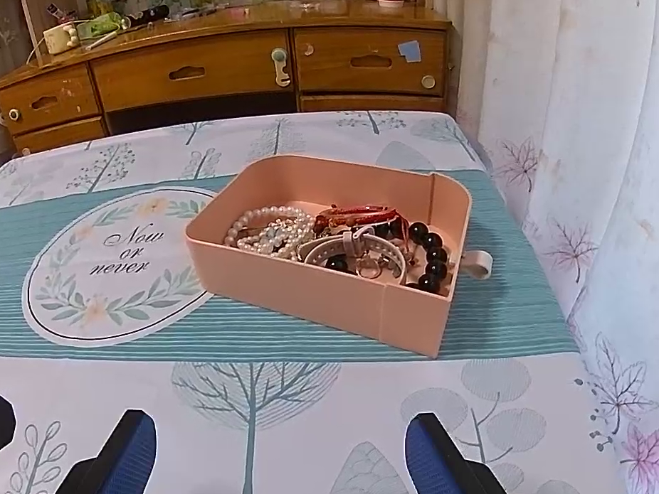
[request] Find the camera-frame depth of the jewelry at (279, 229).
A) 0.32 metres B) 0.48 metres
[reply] A
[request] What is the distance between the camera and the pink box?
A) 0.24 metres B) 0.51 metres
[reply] A
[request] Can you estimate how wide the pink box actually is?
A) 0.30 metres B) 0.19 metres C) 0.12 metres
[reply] B
